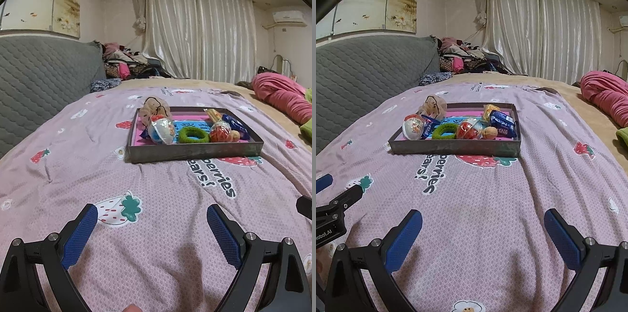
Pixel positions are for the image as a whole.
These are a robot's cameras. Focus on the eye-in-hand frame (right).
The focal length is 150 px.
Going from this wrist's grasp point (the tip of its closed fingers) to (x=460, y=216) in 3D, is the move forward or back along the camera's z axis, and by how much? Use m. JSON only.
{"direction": "forward", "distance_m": 0.047}

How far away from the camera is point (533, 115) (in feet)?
1.379

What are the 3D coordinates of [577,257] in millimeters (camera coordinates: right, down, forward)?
(54, 53, 48)

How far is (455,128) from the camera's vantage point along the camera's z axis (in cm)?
35.4

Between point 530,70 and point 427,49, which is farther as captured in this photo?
point 530,70

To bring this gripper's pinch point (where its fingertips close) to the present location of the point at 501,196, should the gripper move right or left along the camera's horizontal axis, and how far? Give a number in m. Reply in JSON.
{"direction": "right", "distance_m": 0.028}

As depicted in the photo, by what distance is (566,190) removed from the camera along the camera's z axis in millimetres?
187

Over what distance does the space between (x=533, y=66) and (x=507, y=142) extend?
2.580 meters

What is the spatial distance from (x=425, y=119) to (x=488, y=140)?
0.203m

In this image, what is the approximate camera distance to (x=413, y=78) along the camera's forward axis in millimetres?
1103

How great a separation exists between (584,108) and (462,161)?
0.670 m

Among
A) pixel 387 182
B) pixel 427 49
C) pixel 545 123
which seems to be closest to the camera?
pixel 387 182

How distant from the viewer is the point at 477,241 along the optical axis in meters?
0.142

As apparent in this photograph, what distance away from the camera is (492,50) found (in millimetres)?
2054

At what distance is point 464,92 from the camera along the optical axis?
66.4cm

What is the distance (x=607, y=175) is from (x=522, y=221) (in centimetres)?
21.7

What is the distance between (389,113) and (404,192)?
1.608ft

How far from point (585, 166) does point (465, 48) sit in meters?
2.337

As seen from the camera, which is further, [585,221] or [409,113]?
[409,113]

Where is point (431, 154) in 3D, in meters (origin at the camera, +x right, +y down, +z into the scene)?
(-0.089, -0.005, 0.315)

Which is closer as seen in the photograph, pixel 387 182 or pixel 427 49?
pixel 387 182

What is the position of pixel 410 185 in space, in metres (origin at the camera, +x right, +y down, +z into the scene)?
(-0.105, 0.048, 0.231)

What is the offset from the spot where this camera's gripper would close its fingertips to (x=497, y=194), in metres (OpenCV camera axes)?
(0.023, 0.007, 0.072)

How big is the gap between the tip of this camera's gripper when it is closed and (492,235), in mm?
49

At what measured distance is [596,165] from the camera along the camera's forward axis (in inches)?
8.74

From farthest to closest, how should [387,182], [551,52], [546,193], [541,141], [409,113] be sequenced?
1. [551,52]
2. [409,113]
3. [541,141]
4. [387,182]
5. [546,193]

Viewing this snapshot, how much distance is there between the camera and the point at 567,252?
59mm
